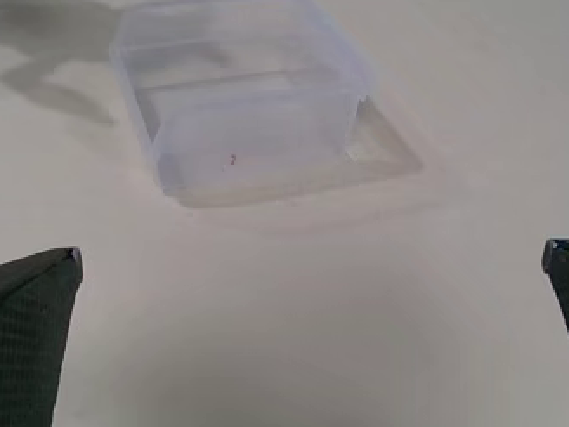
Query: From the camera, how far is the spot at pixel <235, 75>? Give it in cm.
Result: About 37.5 cm.
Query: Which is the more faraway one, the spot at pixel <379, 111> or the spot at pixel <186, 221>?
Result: The spot at pixel <379, 111>.
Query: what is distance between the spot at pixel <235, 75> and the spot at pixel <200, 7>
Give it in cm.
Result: About 4.2 cm.
